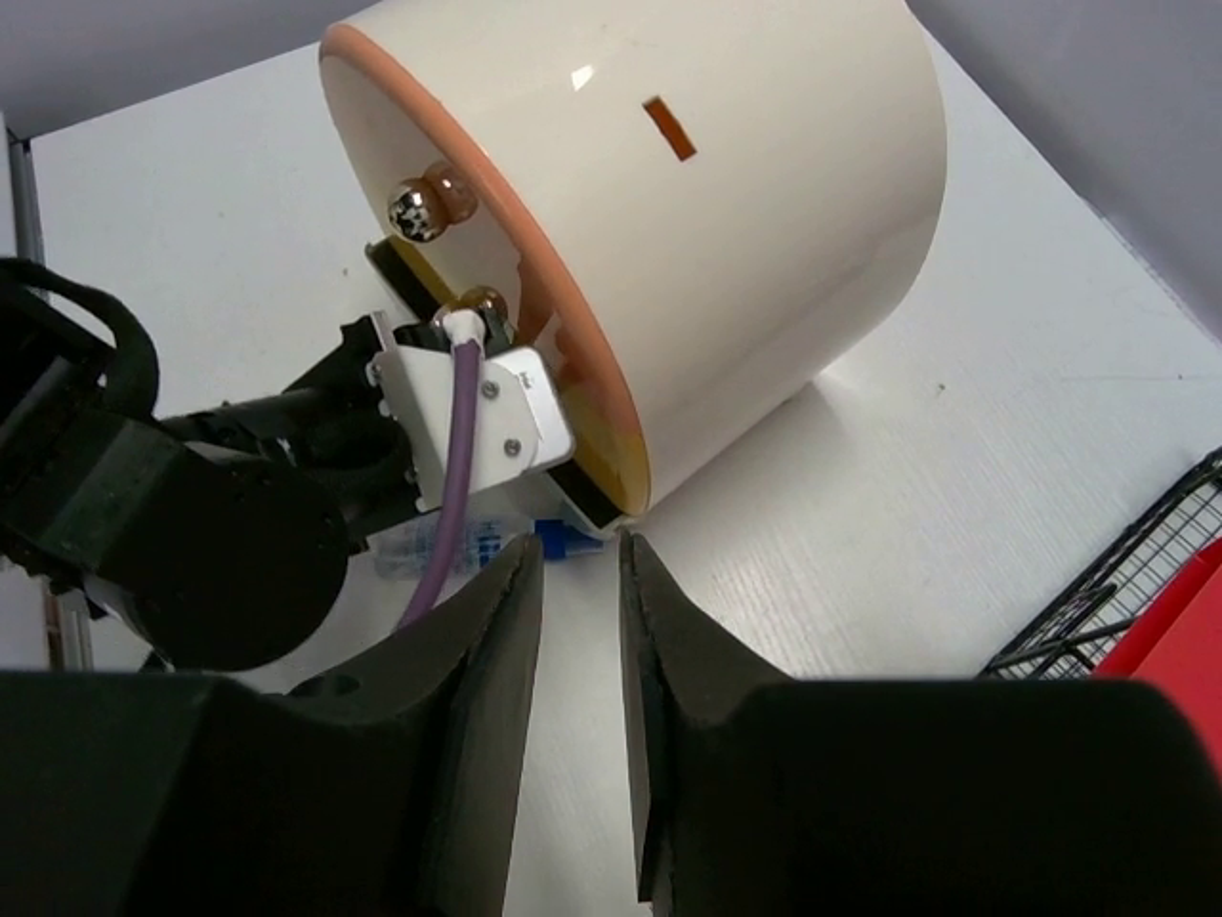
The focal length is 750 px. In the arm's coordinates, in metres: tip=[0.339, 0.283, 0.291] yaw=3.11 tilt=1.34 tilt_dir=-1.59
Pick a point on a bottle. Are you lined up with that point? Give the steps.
Bottle: pixel (401, 549)
Going straight down, the gripper lands at: (625, 728)
Error right in the picture ~ -0.130 m
Error up in the picture ~ 0.099 m
Picture right, in the arm's axes = (cos(yaw), sin(yaw)) = (cos(3.11), sin(3.11)) = (-1.000, 0.032)
Picture up, in the arm's axes = (-sin(yaw), cos(yaw)) = (-0.032, -1.000)
Move = error right * picture right + error up * picture up = -0.130 * (-1.000, 0.032) + 0.099 * (-0.032, -1.000) = (0.127, -0.103) m
Goal = tip + move = (0.339, 0.283) + (0.127, -0.103) = (0.466, 0.180) m
Distance to move = sqrt(0.127**2 + (-0.103)**2) = 0.164 m
Lined up (within 0.02 m)? 0.164 >= 0.02, so no
